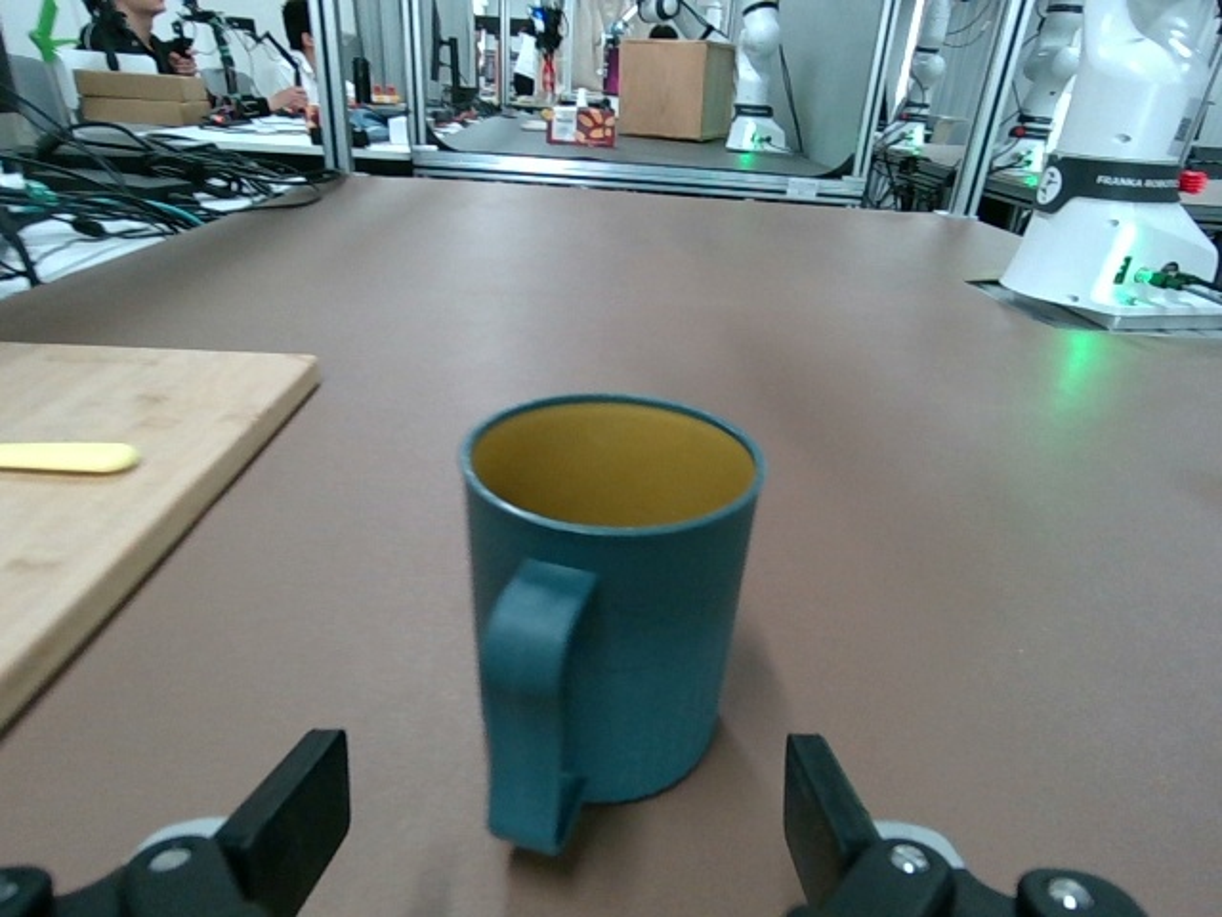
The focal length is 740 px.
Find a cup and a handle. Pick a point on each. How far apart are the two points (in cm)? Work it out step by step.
Cup: at (608, 501), depth ≈ 23.2 cm
Handle: at (537, 788), depth ≈ 16.8 cm
Gap across the image ≈ 6.4 cm
Depth gap = 23.2 − 16.8 = 6.4 cm
Straight-line distance = √(gap across the image² + depth gap²) = √(6.4² + 6.4²) = 9.1 cm
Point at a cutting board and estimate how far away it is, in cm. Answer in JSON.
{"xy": [83, 535], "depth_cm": 28.5}
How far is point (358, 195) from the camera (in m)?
1.178
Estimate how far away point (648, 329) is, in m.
0.628
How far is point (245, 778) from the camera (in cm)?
21.1
